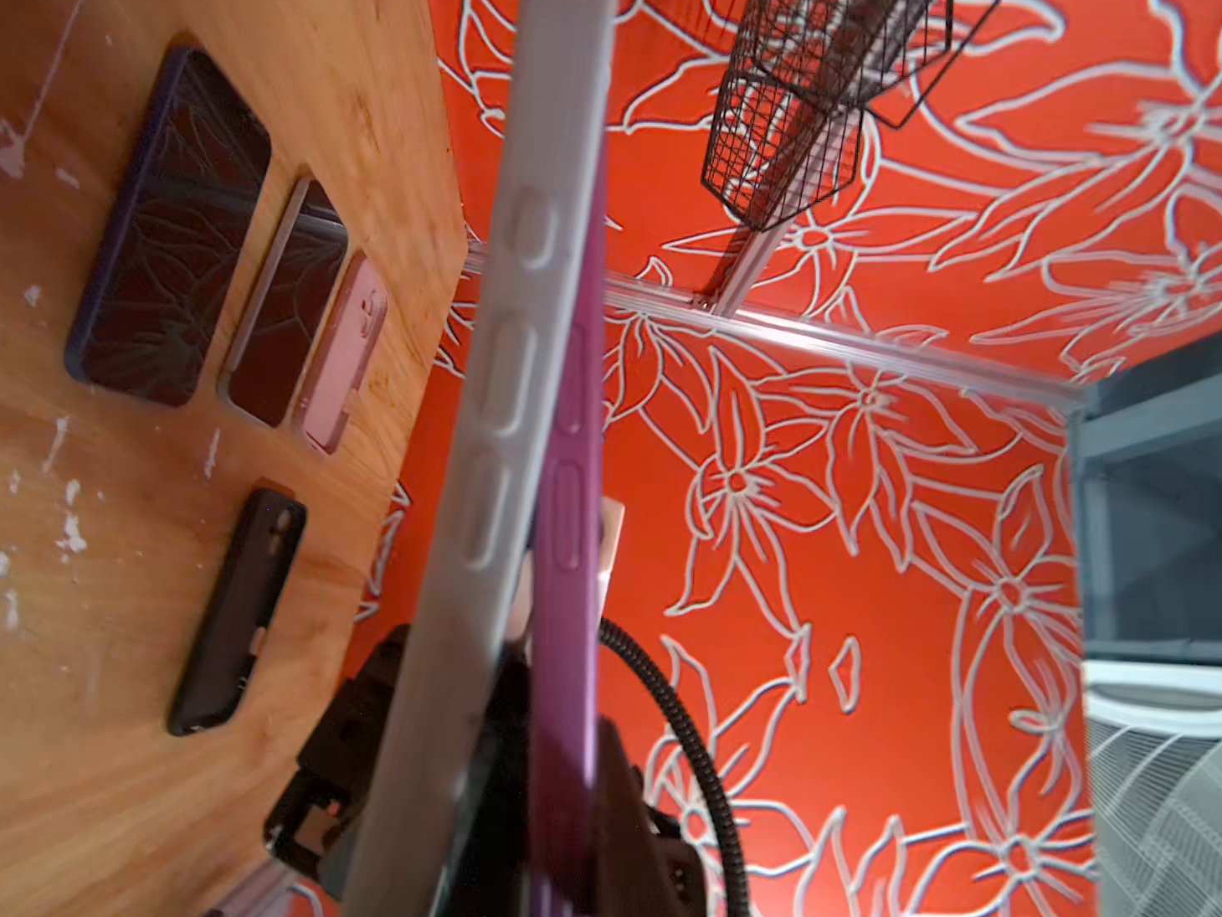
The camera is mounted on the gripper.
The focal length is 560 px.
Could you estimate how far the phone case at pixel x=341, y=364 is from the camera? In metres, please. 0.465 metres.
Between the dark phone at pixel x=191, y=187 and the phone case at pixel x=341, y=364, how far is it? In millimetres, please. That's roughly 208 millimetres.
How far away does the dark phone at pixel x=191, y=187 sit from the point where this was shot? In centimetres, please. About 26.4 centimetres from the camera.
